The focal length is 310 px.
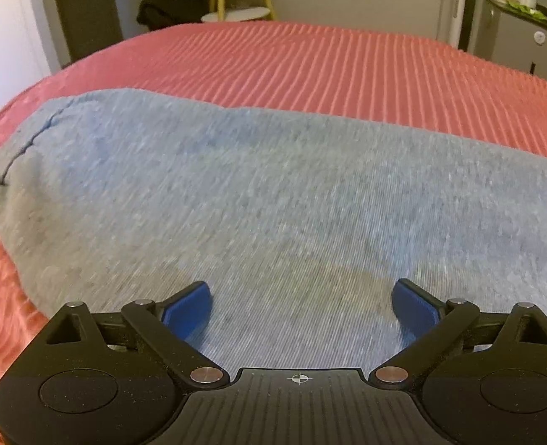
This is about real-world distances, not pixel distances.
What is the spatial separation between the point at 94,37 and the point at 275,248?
3173 mm

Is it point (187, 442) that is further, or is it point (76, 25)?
point (76, 25)

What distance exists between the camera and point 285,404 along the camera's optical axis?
0.054 metres

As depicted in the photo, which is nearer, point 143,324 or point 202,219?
point 143,324

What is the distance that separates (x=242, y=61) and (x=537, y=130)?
0.406 m

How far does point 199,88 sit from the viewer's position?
0.358 meters

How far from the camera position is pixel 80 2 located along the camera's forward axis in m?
1.894

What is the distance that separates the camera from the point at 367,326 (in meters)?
0.121

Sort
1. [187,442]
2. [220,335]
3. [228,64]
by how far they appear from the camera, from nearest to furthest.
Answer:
1. [187,442]
2. [220,335]
3. [228,64]

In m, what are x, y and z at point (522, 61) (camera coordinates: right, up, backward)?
(1.188, 0.772, -1.002)

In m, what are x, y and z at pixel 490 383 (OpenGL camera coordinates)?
(0.045, -0.036, -0.049)

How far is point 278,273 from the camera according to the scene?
0.465 ft

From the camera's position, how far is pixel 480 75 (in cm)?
35.3

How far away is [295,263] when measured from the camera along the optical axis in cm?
14.3

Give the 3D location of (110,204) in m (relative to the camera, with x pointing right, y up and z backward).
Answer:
(-0.104, 0.010, -0.180)

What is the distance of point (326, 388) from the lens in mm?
58

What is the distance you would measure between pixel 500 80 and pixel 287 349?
48.1cm

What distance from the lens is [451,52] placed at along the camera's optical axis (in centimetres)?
41.4

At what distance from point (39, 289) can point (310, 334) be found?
154mm

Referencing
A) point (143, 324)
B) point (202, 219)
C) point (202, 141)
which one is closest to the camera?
point (143, 324)

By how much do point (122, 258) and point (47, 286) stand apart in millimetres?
55

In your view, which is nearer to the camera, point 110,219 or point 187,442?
point 187,442

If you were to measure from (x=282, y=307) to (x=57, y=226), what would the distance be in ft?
0.518
